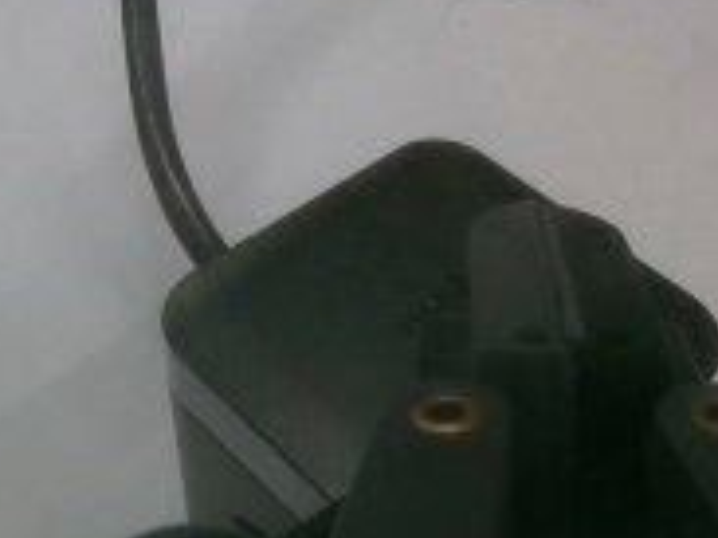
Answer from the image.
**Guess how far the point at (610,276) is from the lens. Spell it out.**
nine centimetres

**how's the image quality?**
Dim and rather blurry.

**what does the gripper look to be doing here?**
It seems to be reaching for or lining up with a dark, boxy object that has a cable attached.

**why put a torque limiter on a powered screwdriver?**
It stops the tool from overtightening and stripping the screw or damaging the part.

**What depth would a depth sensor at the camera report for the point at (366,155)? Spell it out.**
twenty-two centimetres

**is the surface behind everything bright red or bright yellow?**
Neither

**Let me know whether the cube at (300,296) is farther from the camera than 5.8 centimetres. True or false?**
true

